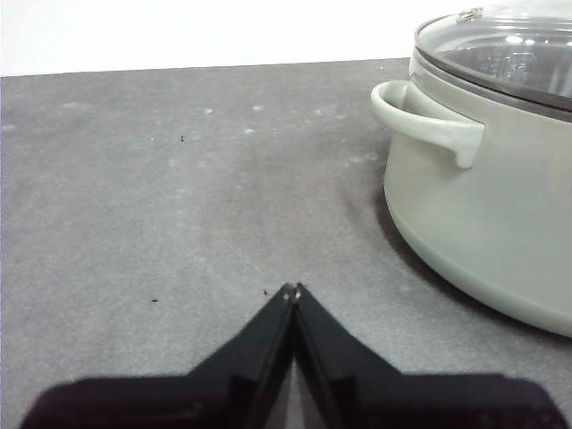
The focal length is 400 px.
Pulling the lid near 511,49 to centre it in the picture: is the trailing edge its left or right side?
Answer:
right
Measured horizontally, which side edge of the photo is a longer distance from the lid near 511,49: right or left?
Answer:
left
